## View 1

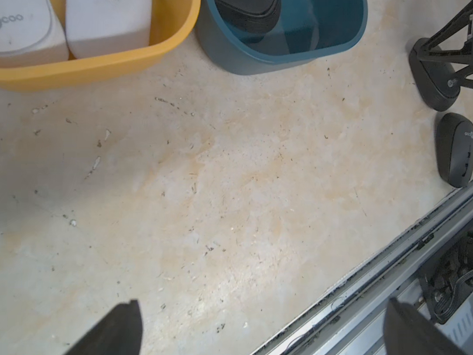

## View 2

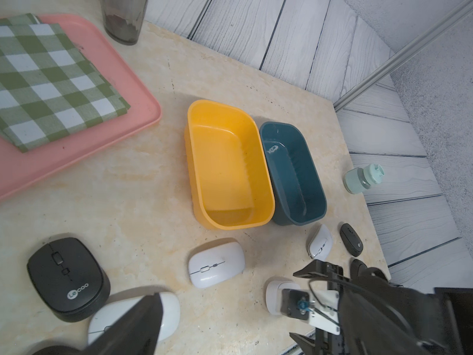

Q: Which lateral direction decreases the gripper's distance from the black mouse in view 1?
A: Right
